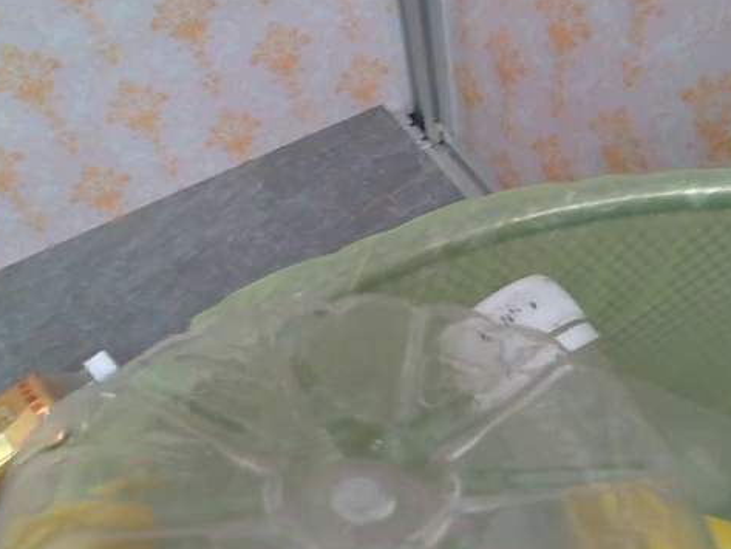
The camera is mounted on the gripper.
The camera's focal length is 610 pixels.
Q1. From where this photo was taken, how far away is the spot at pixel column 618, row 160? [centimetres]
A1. Roughly 41.4 centimetres.

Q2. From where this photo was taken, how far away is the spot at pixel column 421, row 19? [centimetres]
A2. Roughly 57.4 centimetres.

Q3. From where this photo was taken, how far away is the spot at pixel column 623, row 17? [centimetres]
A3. Roughly 35.2 centimetres.

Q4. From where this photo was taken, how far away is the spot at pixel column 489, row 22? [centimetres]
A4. Roughly 50.0 centimetres.

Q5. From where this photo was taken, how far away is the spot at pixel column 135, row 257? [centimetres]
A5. Roughly 56.7 centimetres.

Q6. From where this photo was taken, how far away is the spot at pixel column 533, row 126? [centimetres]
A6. Roughly 50.2 centimetres.

